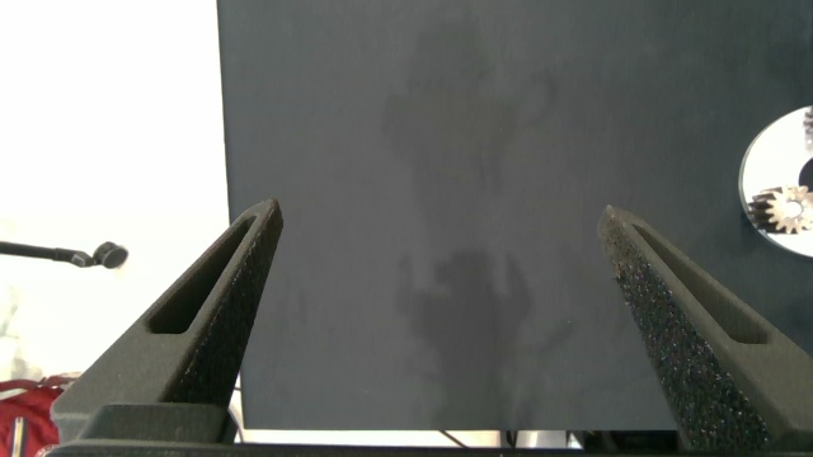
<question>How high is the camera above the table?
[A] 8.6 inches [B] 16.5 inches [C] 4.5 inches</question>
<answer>B</answer>
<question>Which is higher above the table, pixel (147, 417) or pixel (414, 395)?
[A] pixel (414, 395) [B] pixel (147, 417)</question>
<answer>B</answer>
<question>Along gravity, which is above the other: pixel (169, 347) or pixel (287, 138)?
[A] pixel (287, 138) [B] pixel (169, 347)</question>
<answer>B</answer>
